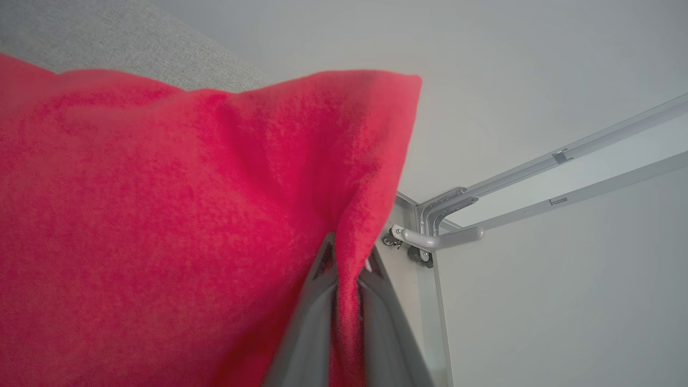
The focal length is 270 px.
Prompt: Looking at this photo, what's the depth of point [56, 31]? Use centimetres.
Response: 14.7 cm or so.

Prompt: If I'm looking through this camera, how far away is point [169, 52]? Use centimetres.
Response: Depth: 19.4 cm.

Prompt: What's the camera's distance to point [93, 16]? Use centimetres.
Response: About 16.6 cm.

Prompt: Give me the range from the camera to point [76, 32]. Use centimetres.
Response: Approximately 15.4 cm.

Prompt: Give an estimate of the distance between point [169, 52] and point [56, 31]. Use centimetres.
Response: Looks like 6.3 cm.

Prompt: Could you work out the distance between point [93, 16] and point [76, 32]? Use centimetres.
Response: 2.2 cm or so.

